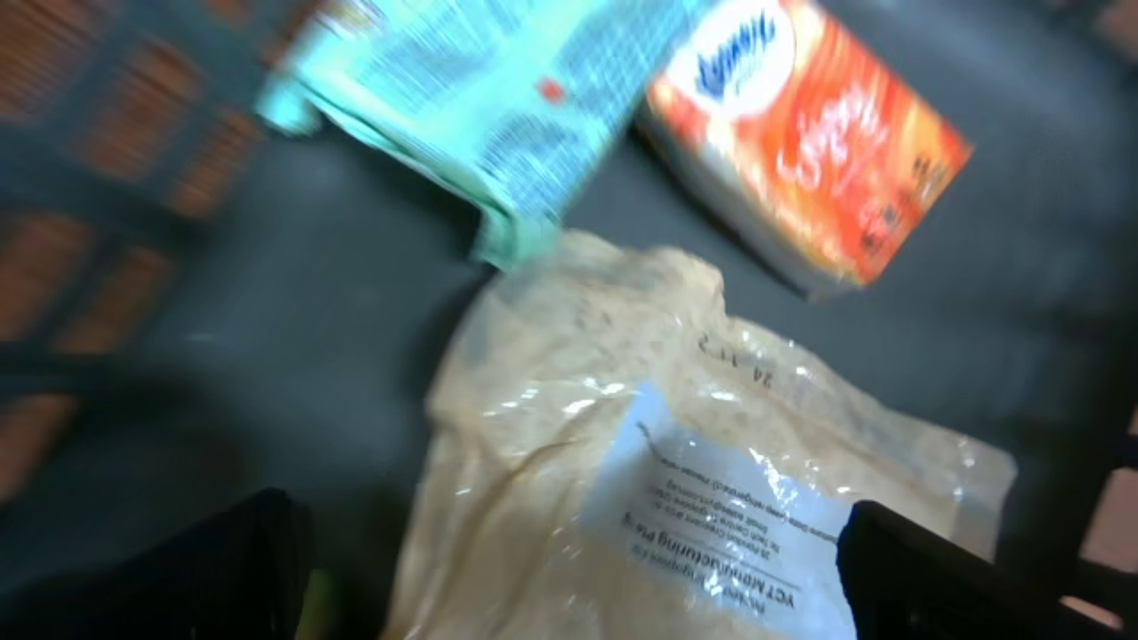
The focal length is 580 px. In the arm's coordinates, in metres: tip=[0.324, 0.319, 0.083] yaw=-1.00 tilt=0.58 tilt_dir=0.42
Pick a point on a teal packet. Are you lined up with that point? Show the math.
Teal packet: at (488, 88)
Where the gripper would land: (555, 500)
Offset right in the image ≈ -0.018 m
Offset up in the image ≈ 0.091 m
Image right, in the arm's axes = (cos(yaw), sin(yaw)) = (cos(-1.00), sin(-1.00)) = (0.540, -0.841)
Image up, in the arm's axes = (-sin(yaw), cos(yaw)) = (0.841, 0.540)
Move = offset right × image right + offset up × image up = -0.018 × (0.540, -0.841) + 0.091 × (0.841, 0.540) = (0.067, 0.064) m
Target = tip + move = (0.324, 0.319) + (0.067, 0.064) = (0.391, 0.383) m
Length of the move = √(0.067² + 0.064²) = 0.093 m
Lined up (within 0.02 m)? 0.093 ≥ 0.02, so no
